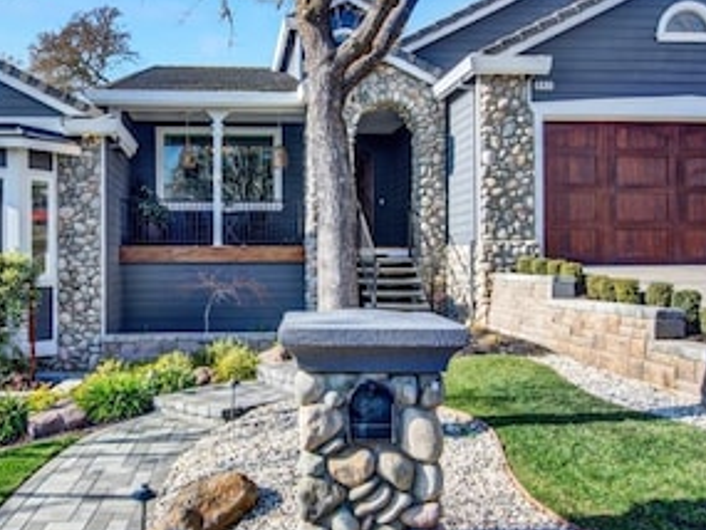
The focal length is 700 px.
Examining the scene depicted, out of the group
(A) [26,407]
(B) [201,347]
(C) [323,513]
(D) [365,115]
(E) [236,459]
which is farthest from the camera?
(D) [365,115]

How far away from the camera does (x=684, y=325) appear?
7.22m

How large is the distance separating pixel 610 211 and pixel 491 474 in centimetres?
776

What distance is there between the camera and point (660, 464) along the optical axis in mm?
4993

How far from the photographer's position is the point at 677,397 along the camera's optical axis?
21.9 ft

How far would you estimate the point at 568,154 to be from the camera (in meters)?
11.5

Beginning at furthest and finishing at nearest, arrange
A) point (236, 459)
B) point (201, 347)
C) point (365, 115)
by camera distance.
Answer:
point (365, 115)
point (201, 347)
point (236, 459)

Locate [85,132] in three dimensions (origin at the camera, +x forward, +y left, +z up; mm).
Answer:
(10470, 4190, 2068)

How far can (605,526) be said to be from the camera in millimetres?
4168

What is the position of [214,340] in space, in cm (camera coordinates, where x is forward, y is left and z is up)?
(1096, 224, -119)

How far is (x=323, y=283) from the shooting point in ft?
20.3

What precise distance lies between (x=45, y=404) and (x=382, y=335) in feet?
18.8

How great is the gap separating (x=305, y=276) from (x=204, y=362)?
3.00 meters

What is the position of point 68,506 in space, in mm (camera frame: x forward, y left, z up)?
(4772, 2032, -1712)

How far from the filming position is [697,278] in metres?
10.6

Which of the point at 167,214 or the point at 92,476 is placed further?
the point at 167,214

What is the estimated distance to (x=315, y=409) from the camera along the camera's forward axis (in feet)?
9.99

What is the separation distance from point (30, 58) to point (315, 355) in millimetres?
27245

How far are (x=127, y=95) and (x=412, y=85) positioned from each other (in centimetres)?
508

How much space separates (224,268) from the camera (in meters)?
11.8

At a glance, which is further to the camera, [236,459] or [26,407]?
[26,407]

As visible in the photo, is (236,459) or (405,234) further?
(405,234)

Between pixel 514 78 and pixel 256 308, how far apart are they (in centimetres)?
552
